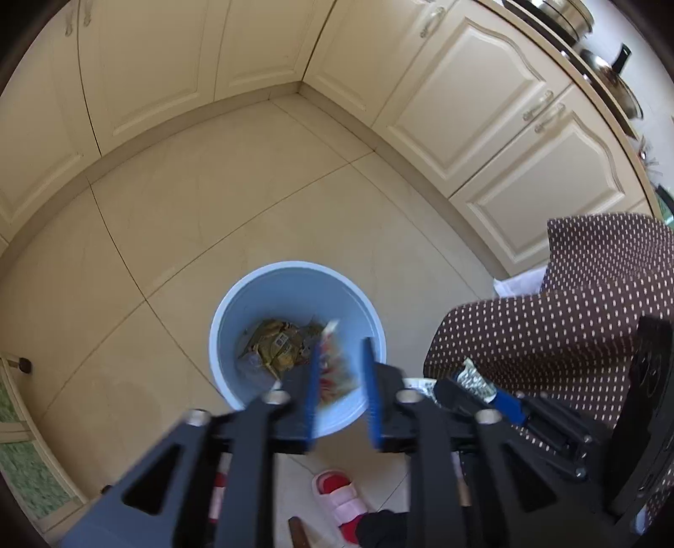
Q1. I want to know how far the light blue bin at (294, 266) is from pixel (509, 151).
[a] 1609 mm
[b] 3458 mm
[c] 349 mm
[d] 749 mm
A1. [d]

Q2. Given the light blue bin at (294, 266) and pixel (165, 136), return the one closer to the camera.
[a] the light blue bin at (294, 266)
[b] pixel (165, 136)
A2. [a]

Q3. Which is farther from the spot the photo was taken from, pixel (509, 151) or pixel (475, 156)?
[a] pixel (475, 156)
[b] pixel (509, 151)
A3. [a]

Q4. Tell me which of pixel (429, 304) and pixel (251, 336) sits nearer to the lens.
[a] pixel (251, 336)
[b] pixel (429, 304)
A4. [a]

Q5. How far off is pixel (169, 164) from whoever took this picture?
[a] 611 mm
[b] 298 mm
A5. [a]

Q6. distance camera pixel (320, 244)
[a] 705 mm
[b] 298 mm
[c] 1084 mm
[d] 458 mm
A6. [a]

